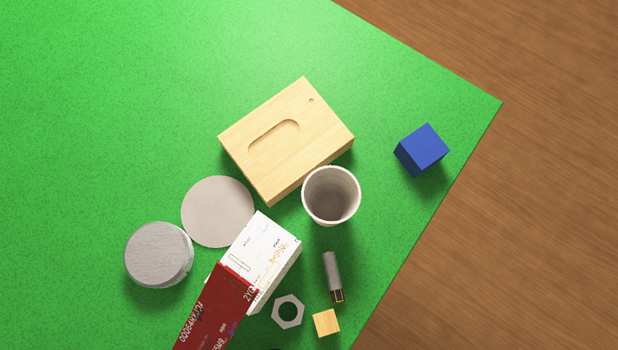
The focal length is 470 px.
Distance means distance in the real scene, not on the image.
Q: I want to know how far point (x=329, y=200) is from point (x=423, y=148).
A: 144 millimeters
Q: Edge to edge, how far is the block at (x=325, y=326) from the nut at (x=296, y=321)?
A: 12 millimeters
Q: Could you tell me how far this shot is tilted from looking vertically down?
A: 15°
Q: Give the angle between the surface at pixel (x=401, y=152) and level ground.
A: 90°
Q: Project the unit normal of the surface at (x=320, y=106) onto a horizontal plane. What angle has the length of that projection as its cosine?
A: 90°
